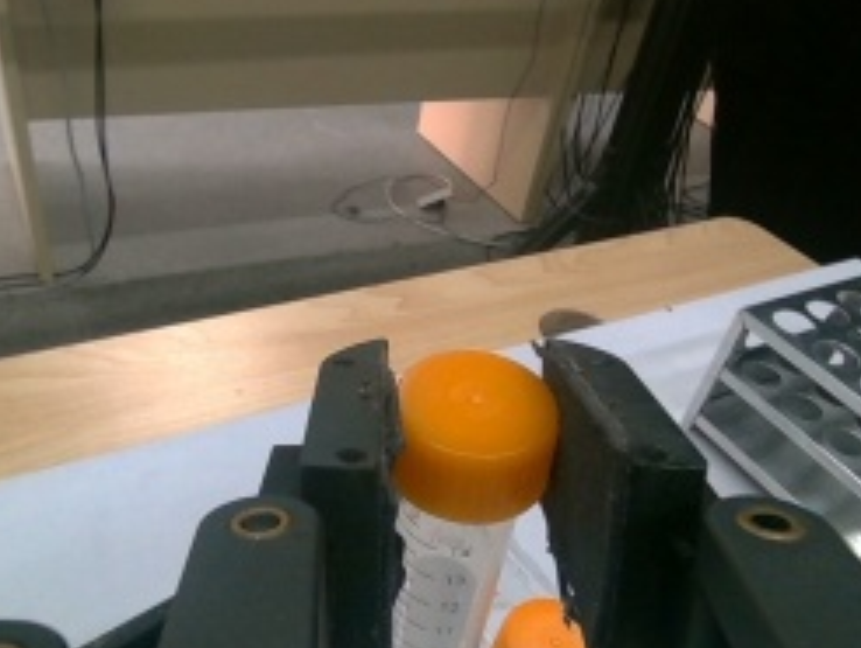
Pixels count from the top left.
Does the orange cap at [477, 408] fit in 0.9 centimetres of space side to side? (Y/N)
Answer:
N.
